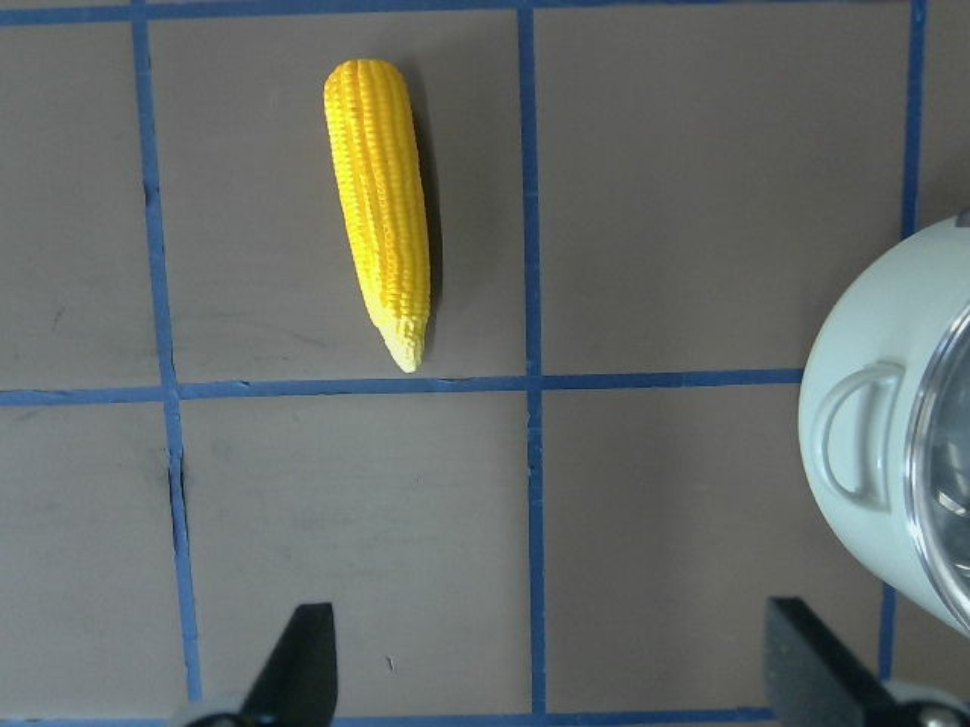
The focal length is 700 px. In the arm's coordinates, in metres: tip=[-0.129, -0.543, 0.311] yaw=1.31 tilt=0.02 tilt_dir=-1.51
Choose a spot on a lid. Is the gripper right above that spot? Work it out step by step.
Lid: at (928, 476)
Where the gripper would land: (515, 402)
Gap right in the picture: about 0.193 m
Gap up in the picture: about -0.016 m
Picture right, in the arm's axes = (cos(yaw), sin(yaw)) = (cos(1.31), sin(1.31)) = (0.258, 0.966)
Picture up, in the arm's axes = (-sin(yaw), cos(yaw)) = (-0.966, 0.258)
Move = gap right * picture right + gap up * picture up = 0.193 * (0.258, 0.966) + (-0.016) * (-0.966, 0.258) = (0.065, 0.182) m
Goal = tip + move = (-0.129, -0.543) + (0.065, 0.182) = (-0.064, -0.361) m
Length of the move = sqrt(0.065^2 + 0.182^2) = 0.193 m
Lined up (within 0.02 m)? 0.193 >= 0.02, so no
